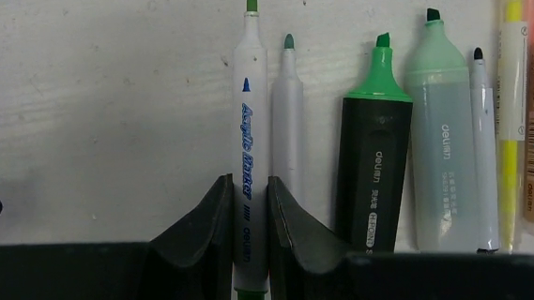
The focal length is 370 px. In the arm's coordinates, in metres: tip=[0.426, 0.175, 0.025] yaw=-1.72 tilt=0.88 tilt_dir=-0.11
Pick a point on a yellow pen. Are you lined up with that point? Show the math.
Yellow pen: pixel (513, 30)
Where the gripper would land if lowered straight down: (249, 172)
Offset right in the image ≈ 0.108 m
Offset up in the image ≈ 0.058 m
Image right, in the arm's axes = (cos(yaw), sin(yaw)) = (cos(-1.72), sin(-1.72)) = (-0.149, -0.989)
Image up, in the arm's axes = (-sin(yaw), cos(yaw)) = (0.989, -0.149)
Move = offset right · image right + offset up · image up = 0.108 · (-0.149, -0.989) + 0.058 · (0.989, -0.149) = (0.041, -0.115) m
New position = tip + move = (0.426, 0.175) + (0.041, -0.115) = (0.467, 0.060) m
Length of the move = √(0.041² + (-0.115)²) = 0.122 m
Lined up (within 0.02 m)? 0.122 ≥ 0.02, so no
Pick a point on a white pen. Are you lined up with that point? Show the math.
White pen: pixel (482, 102)
Where the gripper would land if lowered straight down: (249, 172)
Offset right in the image ≈ 0.094 m
Offset up in the image ≈ 0.027 m
Image right, in the arm's axes = (cos(yaw), sin(yaw)) = (cos(-1.72), sin(-1.72)) = (-0.149, -0.989)
Image up, in the arm's axes = (-sin(yaw), cos(yaw)) = (0.989, -0.149)
Move = offset right · image right + offset up · image up = 0.094 · (-0.149, -0.989) + 0.027 · (0.989, -0.149) = (0.013, -0.097) m
New position = tip + move = (0.426, 0.175) + (0.013, -0.097) = (0.439, 0.078) m
Length of the move = √(0.013² + (-0.097)²) = 0.098 m
Lined up (within 0.02 m)? 0.098 ≥ 0.02, so no
